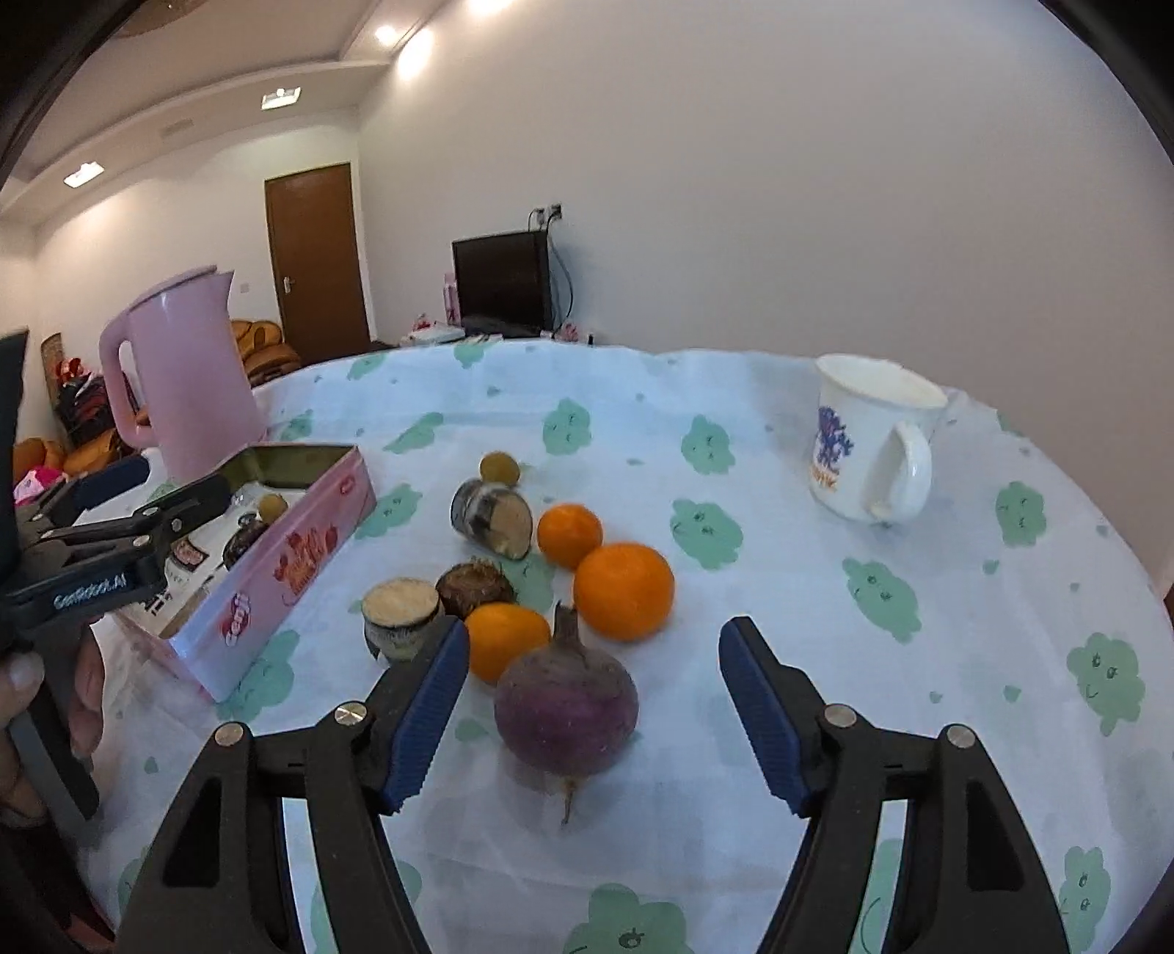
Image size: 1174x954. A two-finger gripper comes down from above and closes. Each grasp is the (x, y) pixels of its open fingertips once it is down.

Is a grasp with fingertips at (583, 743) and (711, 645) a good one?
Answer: No

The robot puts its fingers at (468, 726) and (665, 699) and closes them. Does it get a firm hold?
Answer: Yes

